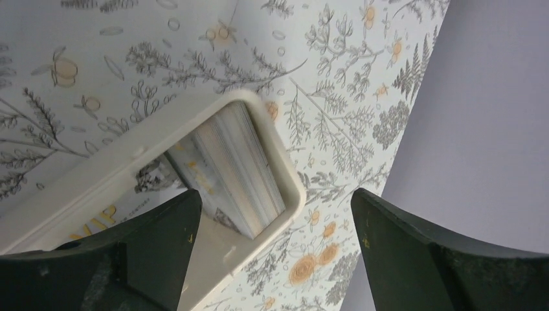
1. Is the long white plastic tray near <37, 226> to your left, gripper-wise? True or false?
True.
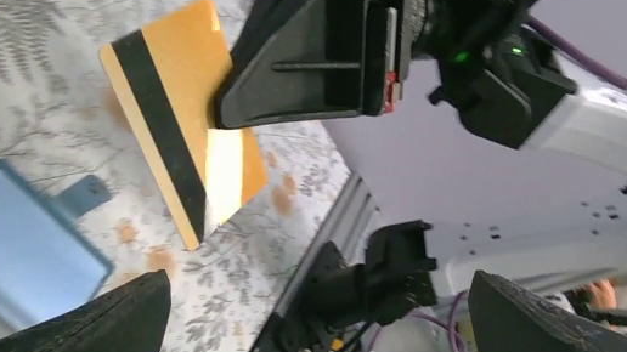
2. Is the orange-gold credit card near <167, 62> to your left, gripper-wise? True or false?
True.
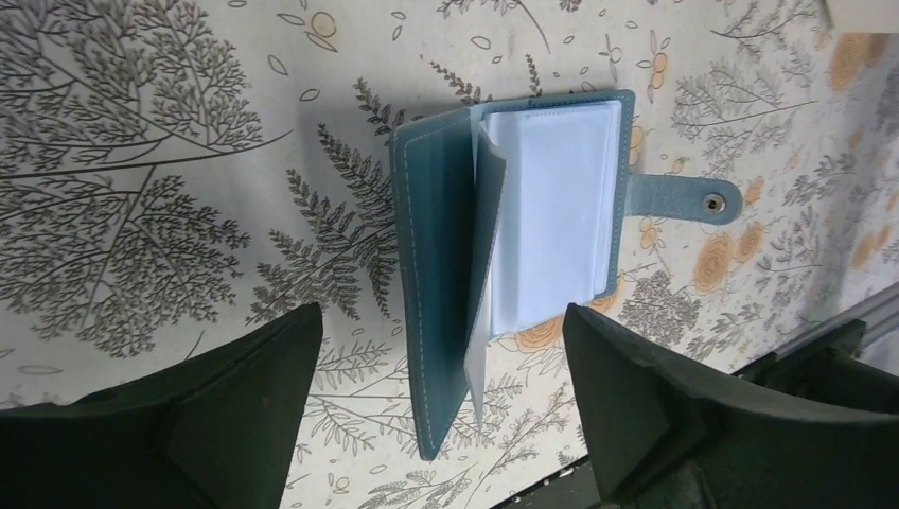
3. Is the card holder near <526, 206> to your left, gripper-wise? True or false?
False.
